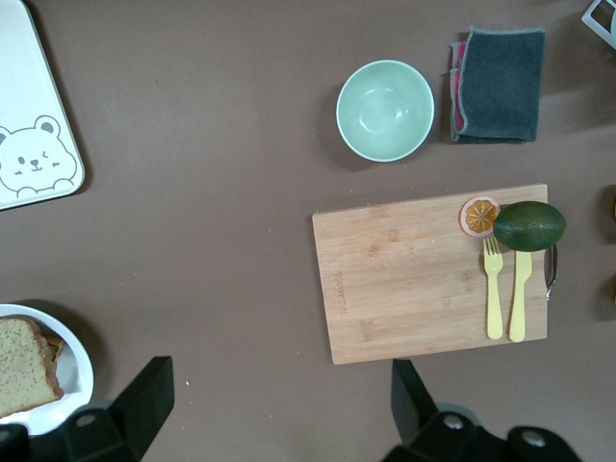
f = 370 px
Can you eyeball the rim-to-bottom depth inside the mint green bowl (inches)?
1.5
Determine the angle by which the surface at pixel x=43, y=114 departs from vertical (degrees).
89
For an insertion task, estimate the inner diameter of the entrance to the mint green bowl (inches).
4.3
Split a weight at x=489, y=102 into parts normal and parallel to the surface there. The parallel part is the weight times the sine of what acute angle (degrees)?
14
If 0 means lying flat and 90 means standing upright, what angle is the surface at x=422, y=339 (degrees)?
0
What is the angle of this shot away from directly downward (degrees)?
12
